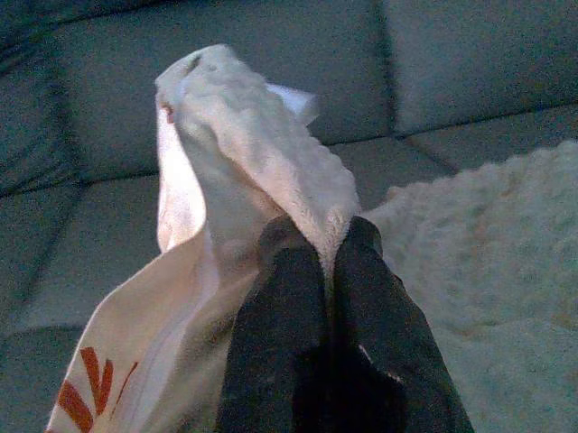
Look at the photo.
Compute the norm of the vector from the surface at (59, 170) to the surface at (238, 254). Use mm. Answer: 591 mm.
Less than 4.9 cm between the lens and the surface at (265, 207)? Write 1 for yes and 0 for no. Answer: 0
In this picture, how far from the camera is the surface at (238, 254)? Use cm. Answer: 10.2 cm.
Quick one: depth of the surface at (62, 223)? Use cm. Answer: 50.7 cm.
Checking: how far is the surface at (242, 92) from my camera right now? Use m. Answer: 0.145 m.
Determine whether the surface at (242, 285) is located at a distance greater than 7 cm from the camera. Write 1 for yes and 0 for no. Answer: 1
